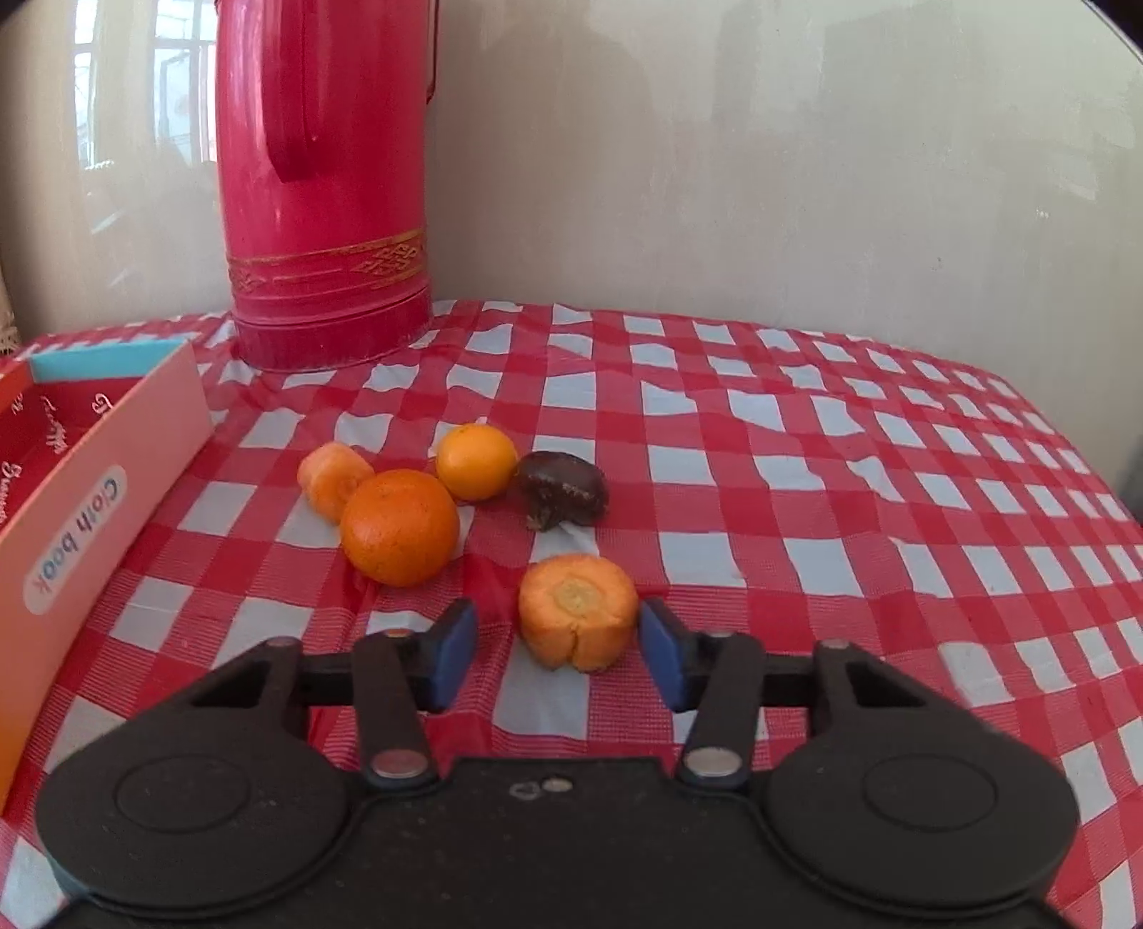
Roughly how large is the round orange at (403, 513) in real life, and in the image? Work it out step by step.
True size ≈ 3.9 cm
Edges: (381, 582), (418, 471)
Apparent size = sqrt((418 - 381)^2 + (582 - 471)^2) = 117 px
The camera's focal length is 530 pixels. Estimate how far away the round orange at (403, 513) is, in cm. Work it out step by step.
Depth = focal length * true size / apparent size = 530 * 3.9 / 117 = 17.7 cm
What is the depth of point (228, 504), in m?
0.21
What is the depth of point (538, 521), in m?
0.21
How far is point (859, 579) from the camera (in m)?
0.20
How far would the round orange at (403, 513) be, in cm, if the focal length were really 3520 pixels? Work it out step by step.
Depth = focal length * true size / apparent size = 3520 * 3.9 / 117 = 117.3 cm
